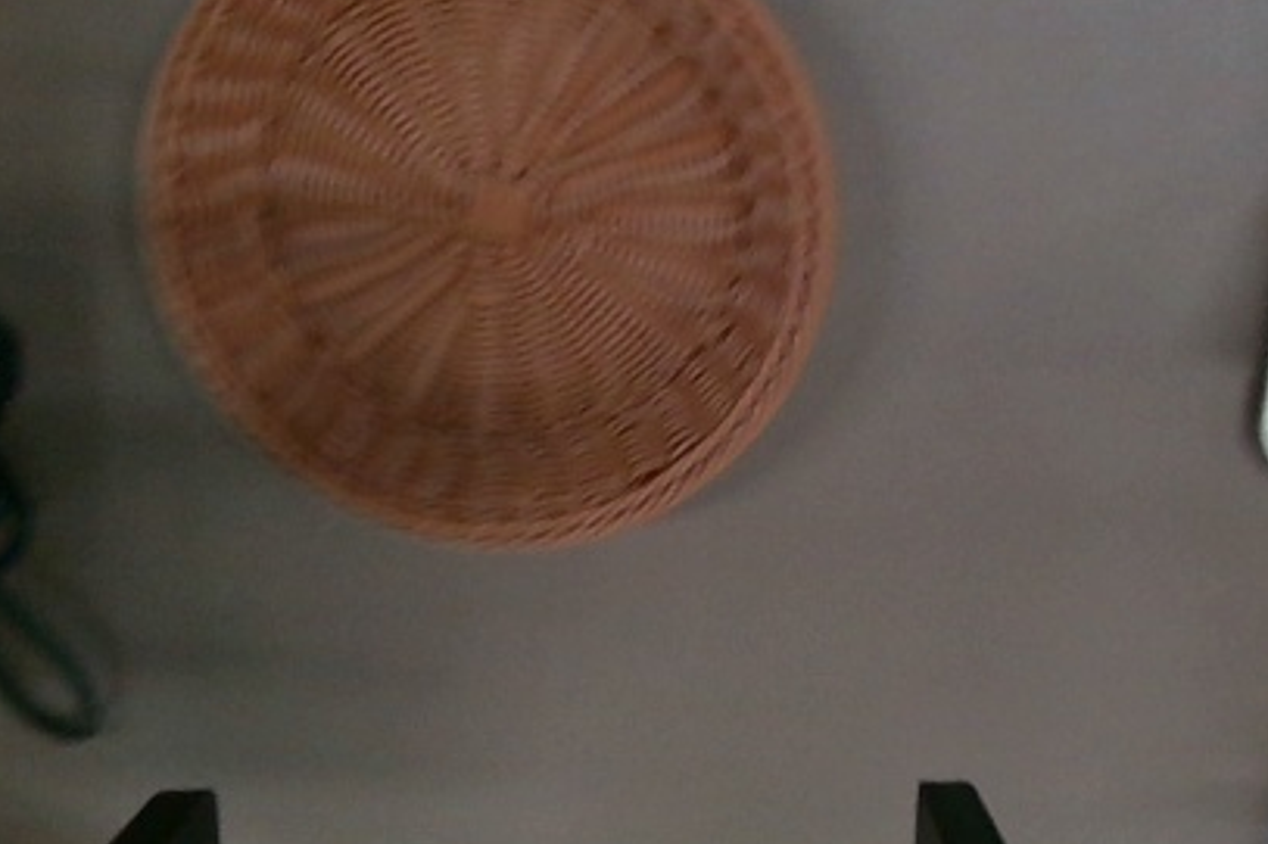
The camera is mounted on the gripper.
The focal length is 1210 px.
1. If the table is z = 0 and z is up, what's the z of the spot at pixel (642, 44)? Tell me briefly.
The spot at pixel (642, 44) is 0.018 m above the table.
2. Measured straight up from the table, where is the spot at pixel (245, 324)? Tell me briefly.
The spot at pixel (245, 324) is 0.037 m above the table.
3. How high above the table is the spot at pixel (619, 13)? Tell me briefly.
The spot at pixel (619, 13) is 0.019 m above the table.
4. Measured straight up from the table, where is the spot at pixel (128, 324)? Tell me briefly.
The spot at pixel (128, 324) is 0.000 m above the table.
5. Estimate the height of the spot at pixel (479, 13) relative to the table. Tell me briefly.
Measured up from the table, the spot at pixel (479, 13) is at 0.016 m.
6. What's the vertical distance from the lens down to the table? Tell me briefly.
The lens's height over the table is 0.557 m.
